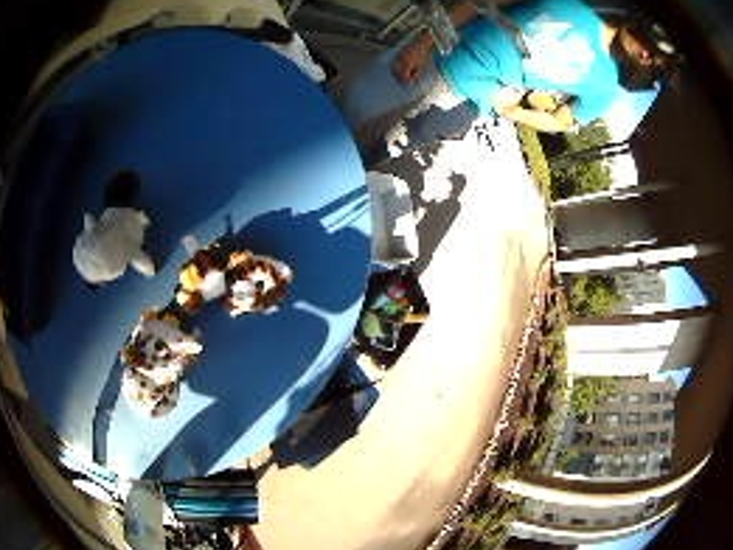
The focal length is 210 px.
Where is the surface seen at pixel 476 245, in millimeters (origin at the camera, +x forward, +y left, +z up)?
(2775, -1549, 410)

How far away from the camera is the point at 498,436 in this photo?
3.064 m

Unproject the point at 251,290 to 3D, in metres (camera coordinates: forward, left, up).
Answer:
(0.278, 0.164, -0.023)

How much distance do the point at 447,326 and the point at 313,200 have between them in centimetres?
212.3

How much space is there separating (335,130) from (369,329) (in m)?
0.906

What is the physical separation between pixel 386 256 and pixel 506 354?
3.867 meters

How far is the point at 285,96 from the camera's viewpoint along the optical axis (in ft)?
1.272

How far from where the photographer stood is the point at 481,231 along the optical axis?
116.40 inches

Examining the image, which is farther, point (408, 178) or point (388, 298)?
point (408, 178)

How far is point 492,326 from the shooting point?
2969mm

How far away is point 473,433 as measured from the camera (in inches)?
100.30

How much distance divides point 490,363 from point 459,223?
219.9 cm

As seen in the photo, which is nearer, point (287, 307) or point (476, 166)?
point (287, 307)

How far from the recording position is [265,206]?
0.368 meters

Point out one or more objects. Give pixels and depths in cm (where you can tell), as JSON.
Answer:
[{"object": "blue worktop", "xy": [242, 116], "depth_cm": 33.1}, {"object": "white plush toy", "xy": [113, 245]}]

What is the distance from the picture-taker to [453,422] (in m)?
2.193

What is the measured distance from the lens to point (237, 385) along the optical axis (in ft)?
1.021
